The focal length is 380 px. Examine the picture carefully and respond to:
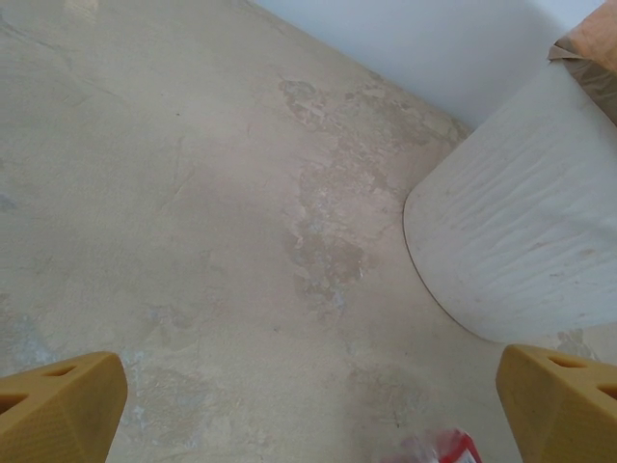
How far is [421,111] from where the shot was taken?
60.1 cm

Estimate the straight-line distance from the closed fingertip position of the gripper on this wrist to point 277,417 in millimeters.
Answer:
197

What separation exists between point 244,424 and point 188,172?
205 millimetres

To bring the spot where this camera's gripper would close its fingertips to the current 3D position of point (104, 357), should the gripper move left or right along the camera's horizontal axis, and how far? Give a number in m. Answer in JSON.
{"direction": "left", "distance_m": 0.048}

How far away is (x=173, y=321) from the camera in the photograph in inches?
10.23

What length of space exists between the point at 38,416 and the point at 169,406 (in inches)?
7.36

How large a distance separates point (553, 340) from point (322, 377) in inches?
14.03

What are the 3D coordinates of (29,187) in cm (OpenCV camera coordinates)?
(-18.9, -2.8, 25.6)

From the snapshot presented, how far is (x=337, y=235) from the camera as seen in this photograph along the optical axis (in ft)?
1.236

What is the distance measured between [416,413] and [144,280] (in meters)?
0.250

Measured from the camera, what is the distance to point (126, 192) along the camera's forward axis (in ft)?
0.948

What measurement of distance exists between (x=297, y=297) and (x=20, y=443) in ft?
0.849

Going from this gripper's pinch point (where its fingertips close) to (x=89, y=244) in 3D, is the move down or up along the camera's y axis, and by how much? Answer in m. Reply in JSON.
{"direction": "up", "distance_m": 0.024}

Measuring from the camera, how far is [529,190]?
11.66 inches

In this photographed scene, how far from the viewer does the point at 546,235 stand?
0.956 feet

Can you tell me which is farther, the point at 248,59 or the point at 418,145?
the point at 418,145

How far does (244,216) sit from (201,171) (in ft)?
0.181

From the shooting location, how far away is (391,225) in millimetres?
427

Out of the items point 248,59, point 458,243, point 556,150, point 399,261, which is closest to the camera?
point 556,150

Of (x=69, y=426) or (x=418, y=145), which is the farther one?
(x=418, y=145)

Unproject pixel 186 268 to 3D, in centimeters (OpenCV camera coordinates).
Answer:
(-8.9, 3.0, 28.3)

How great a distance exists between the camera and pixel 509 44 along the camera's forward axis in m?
0.555

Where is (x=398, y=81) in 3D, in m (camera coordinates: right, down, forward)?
(0.155, -0.243, 0.617)

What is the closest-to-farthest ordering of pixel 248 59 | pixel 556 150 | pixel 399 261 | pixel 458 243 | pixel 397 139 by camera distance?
pixel 556 150 < pixel 458 243 < pixel 399 261 < pixel 248 59 < pixel 397 139

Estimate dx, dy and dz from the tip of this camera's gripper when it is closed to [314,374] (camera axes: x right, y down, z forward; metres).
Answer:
(0.007, 0.080, 0.199)

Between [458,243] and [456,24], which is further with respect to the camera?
[456,24]

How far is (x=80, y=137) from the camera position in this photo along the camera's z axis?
292 millimetres
